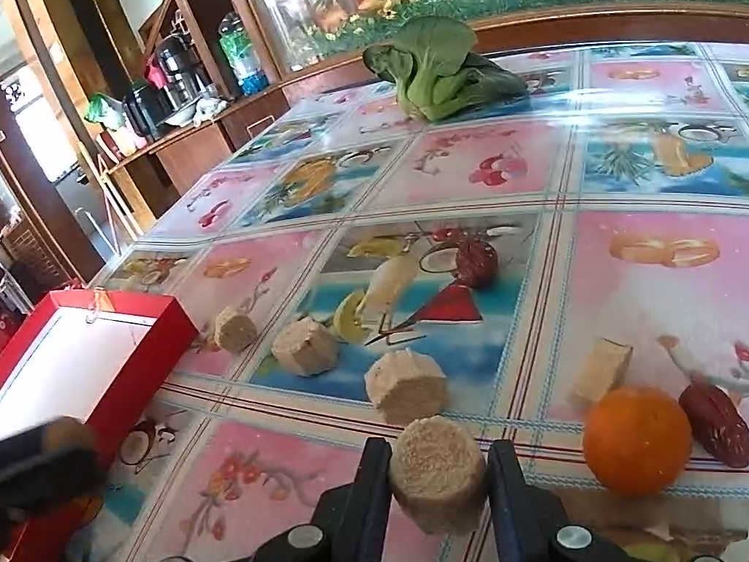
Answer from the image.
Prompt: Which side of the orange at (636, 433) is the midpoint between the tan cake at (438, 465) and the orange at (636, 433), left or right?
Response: left

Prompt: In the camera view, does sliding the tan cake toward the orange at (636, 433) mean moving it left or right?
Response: right

